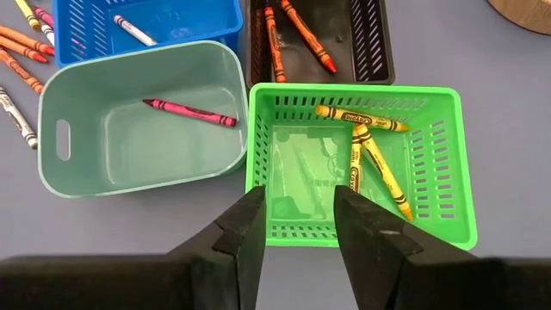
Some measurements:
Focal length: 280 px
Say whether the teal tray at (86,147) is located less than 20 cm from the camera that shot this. nope
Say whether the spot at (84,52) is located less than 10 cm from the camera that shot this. nope
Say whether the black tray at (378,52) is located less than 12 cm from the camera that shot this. nope
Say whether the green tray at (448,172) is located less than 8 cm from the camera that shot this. nope
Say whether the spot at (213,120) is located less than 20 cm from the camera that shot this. nope
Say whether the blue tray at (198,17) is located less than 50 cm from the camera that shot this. yep
